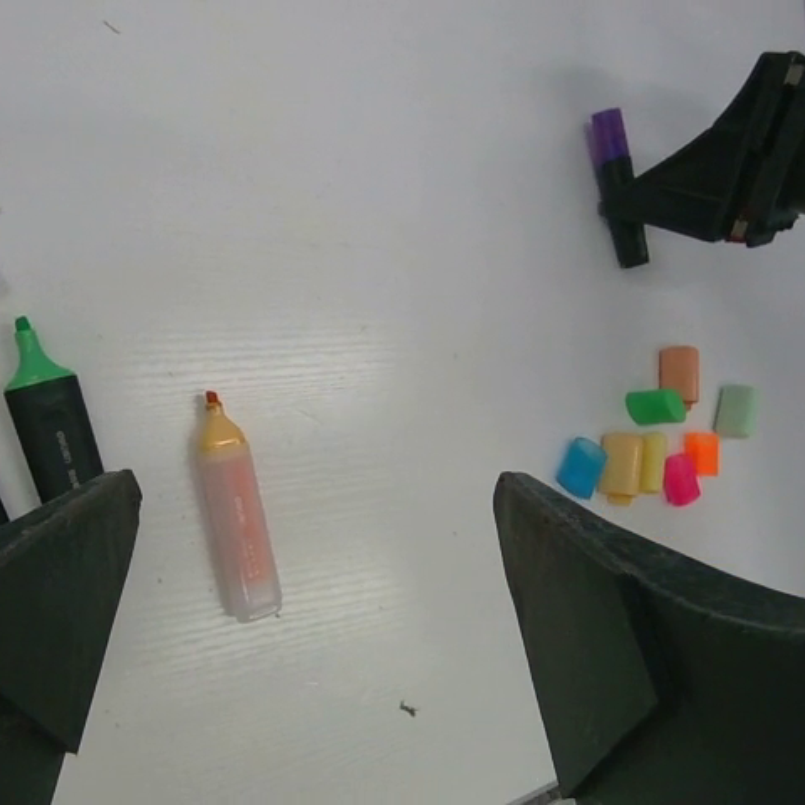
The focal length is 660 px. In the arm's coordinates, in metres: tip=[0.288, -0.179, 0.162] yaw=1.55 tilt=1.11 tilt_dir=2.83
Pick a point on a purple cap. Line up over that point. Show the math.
Purple cap: pixel (607, 124)
Going straight down, the gripper lands at: (153, 494)
Error right in the picture ~ 0.282 m
Error up in the picture ~ 0.240 m
Picture right, in the arm's axes = (cos(yaw), sin(yaw)) = (cos(1.55), sin(1.55)) = (0.021, 1.000)
Picture up, in the arm's axes = (-sin(yaw), cos(yaw)) = (-1.000, 0.021)
Move = error right * picture right + error up * picture up = 0.282 * (0.021, 1.000) + 0.240 * (-1.000, 0.021) = (-0.234, 0.287) m
Target = tip + move = (0.288, -0.179) + (-0.234, 0.287) = (0.054, 0.108) m
Length of the move = sqrt((-0.234)**2 + 0.287**2) = 0.370 m
Lined up before the move (within 0.02 m)? 0.370 >= 0.02, so no
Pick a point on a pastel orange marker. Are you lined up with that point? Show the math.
Pastel orange marker: pixel (249, 582)
Going straight down, the gripper lands at: (153, 494)
Error right in the picture ~ 0.041 m
Error up in the picture ~ -0.039 m
Picture right, in the arm's axes = (cos(yaw), sin(yaw)) = (cos(1.55), sin(1.55)) = (0.021, 1.000)
Picture up, in the arm's axes = (-sin(yaw), cos(yaw)) = (-1.000, 0.021)
Move = error right * picture right + error up * picture up = 0.041 * (0.021, 1.000) + (-0.039) * (-1.000, 0.021) = (0.040, 0.040) m
Target = tip + move = (0.288, -0.179) + (0.040, 0.040) = (0.328, -0.139) m
Length of the move = sqrt(0.040**2 + 0.040**2) = 0.057 m
Lined up (within 0.02 m)? 0.057 >= 0.02, so no
